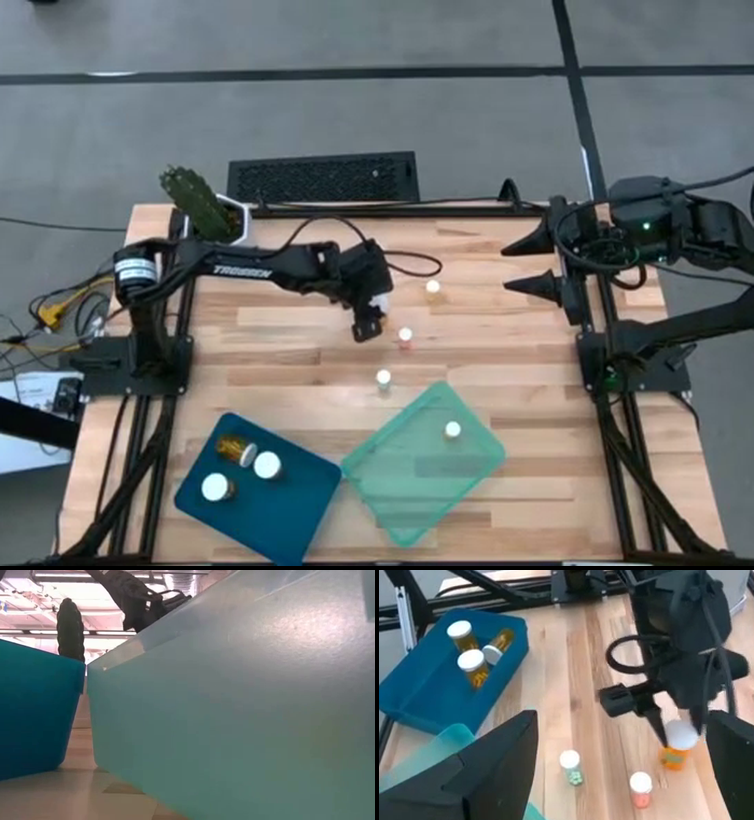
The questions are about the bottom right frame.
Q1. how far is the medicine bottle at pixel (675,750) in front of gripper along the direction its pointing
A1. 12.4 inches

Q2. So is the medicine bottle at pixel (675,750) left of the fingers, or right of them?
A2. right

